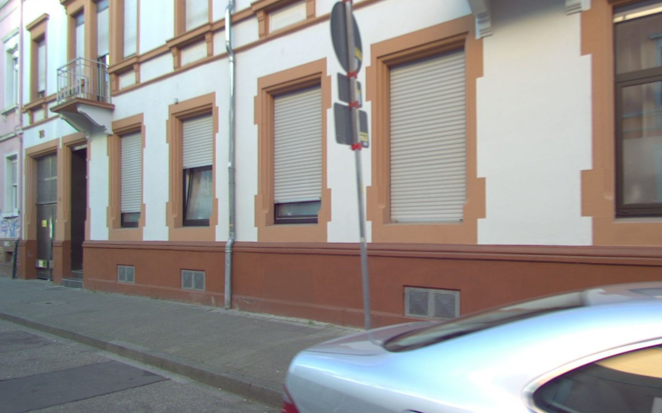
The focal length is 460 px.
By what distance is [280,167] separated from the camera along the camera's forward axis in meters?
7.99

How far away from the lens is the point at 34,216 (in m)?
14.8

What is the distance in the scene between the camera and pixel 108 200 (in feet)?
37.4

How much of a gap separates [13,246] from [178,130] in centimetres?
924

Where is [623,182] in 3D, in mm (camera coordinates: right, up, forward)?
(3088, 251, 4687)

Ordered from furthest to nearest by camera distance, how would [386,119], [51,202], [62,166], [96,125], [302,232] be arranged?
[51,202] → [62,166] → [96,125] → [302,232] → [386,119]

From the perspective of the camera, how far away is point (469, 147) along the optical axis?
18.7ft

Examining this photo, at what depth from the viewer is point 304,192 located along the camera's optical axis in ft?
24.8

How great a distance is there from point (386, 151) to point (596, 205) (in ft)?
9.22

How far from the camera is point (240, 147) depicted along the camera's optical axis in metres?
8.33

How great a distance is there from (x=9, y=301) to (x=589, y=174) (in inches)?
458

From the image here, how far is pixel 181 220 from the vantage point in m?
9.79

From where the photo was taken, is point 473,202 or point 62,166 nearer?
point 473,202

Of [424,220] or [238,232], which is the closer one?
[424,220]

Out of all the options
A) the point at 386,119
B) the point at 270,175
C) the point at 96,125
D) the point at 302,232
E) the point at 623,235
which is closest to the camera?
the point at 623,235

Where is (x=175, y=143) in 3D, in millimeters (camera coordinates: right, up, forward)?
(-3230, 1275, 9750)

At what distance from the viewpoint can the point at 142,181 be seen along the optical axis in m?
10.4

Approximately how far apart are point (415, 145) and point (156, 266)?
6380mm

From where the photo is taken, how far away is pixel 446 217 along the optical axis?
596 cm

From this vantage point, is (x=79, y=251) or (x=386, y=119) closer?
(x=386, y=119)

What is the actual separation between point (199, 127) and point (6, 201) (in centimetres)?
1058

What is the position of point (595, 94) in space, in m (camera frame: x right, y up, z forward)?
(2.79, 1.15, 4.72)

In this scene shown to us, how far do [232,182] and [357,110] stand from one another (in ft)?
16.1
